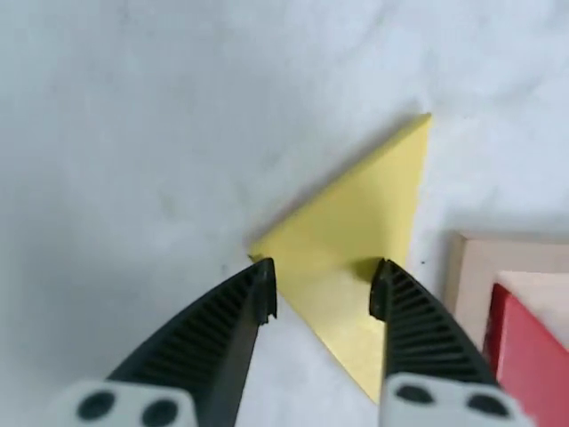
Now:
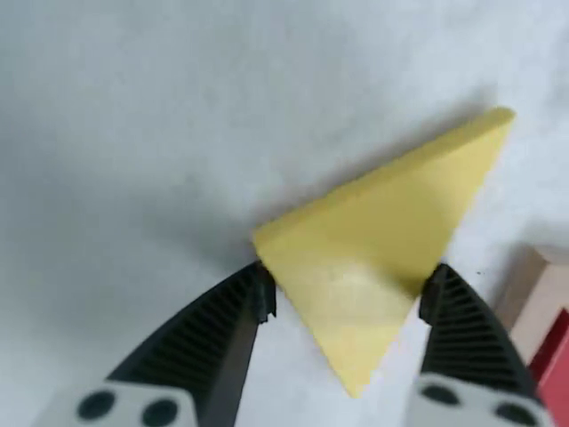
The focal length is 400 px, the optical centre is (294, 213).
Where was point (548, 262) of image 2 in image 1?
[467, 239]
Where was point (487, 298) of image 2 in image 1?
[433, 287]
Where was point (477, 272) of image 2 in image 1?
[422, 262]
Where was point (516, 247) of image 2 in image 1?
[446, 235]
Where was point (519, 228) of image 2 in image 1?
[442, 216]
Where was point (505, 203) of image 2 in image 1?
[424, 195]
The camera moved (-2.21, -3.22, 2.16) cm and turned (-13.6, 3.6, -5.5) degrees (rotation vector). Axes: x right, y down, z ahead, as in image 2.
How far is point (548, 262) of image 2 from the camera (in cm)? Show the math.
Same point in image 1: (467, 239)
Lens distortion: small
Without the rotation = (467, 239) rotated by (13.6, -3.6, 5.5) degrees = (440, 159)
Disparity in x = 440 - 548 = -108 px
Pixels from centre = 440 - 294 = 146 px
Depth = (focal length · move right - pixels from centre · move ahead) / disparity = (400 · (-2.21) - 146 · 2.16) / (-108) = (-884 - 315.36) / (-108) = -1199.36 / (-108) = 11.1 cm
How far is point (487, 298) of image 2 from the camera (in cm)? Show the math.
Same point in image 1: (433, 287)
Lens distortion: small
Without the rotation = (433, 287) rotated by (13.6, -3.6, 5.5) degrees = (400, 202)
Disparity in y = 202 - 298 = -96 px
Pixels from centre = 202 - 213 = -11 px
Depth = (focal length · move down - pixels from centre · move ahead) / disparity = (400 · (-3.22) - (-11) · 2.16) / (-96) = (-1288 - (-23.76)) / (-96) = -1264.24 / (-96) = 13.2 cm
